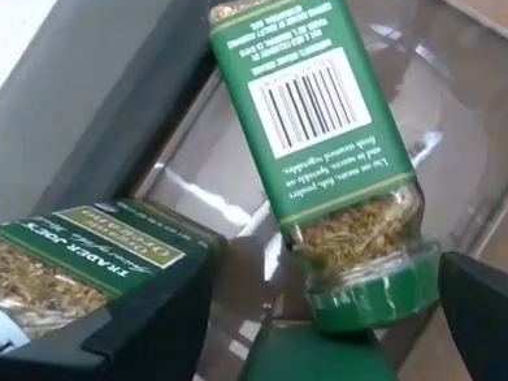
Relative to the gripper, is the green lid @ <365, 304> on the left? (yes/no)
No
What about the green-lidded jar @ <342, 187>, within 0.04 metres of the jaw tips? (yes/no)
Yes
